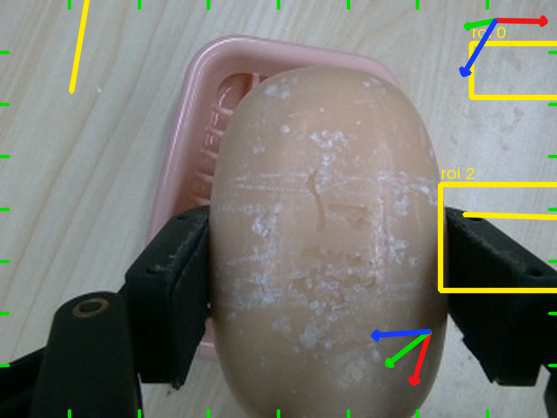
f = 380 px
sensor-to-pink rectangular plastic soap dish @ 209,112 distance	6.1 inches.
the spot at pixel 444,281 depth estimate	3.2 inches.
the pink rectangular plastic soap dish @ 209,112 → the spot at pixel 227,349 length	4.1 inches.
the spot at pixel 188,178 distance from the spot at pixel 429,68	4.9 inches.
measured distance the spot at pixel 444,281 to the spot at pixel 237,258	1.8 inches.
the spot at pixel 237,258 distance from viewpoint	3.1 inches.
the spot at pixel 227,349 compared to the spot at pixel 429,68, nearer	The spot at pixel 227,349.
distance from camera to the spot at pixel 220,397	6.4 inches.
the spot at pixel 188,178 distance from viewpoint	6.0 inches.
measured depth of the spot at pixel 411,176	3.1 inches.
